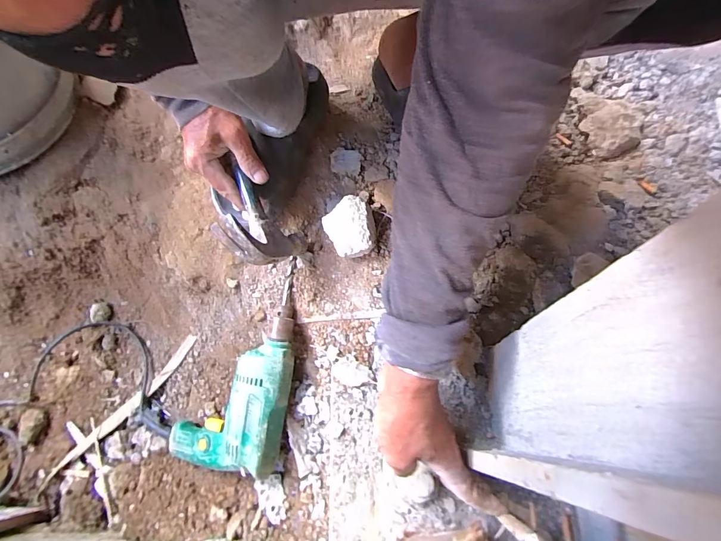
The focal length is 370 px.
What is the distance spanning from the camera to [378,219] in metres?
0.51

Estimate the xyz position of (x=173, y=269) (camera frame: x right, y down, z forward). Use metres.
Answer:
(-0.287, -0.001, 0.562)

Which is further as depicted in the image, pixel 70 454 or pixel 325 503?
pixel 70 454

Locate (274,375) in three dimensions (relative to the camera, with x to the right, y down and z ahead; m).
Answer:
(-0.108, 0.133, 0.463)

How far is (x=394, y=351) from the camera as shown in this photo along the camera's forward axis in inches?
11.54

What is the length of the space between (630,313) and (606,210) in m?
0.41

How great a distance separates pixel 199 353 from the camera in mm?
574

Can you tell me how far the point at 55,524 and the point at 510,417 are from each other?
69.5 centimetres

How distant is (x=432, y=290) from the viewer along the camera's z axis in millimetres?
272

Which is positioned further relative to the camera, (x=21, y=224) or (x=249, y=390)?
(x=21, y=224)

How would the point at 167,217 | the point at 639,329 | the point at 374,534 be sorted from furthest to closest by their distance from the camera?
the point at 167,217 > the point at 374,534 > the point at 639,329

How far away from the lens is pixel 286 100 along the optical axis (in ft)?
1.42

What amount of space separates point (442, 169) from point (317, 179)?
13.00 inches

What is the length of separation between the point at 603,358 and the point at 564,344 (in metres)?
0.04

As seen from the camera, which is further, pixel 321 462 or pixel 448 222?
pixel 321 462

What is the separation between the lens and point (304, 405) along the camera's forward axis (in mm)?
489

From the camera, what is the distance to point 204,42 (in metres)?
0.21

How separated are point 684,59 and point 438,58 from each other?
72.0 cm

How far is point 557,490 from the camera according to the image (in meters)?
0.18

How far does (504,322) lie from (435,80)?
0.970ft

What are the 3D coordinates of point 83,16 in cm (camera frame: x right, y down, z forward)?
(-11.4, -10.4, 15.0)

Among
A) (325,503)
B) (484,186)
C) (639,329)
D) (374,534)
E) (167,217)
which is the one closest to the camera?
(639,329)

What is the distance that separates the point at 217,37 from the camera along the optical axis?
21.5cm
